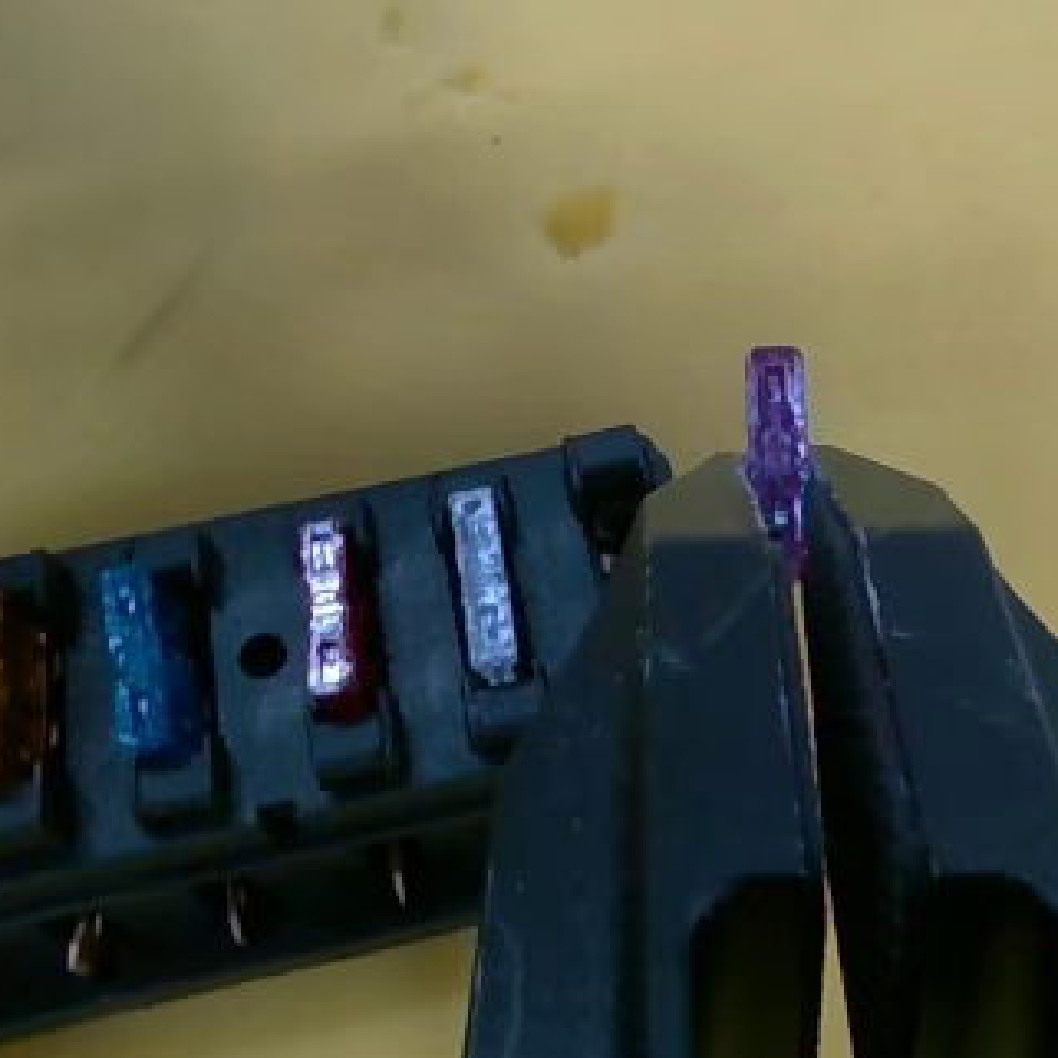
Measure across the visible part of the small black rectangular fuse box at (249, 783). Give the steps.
True span: about 4.6 cm
Opposite edges: (196, 524), (287, 963)
Span in the image = sqrt((287 - 196)^2 + (963 - 524)^2) = 448 px
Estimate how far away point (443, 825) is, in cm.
12.4
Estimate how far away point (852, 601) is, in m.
0.076
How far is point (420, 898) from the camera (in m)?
0.131
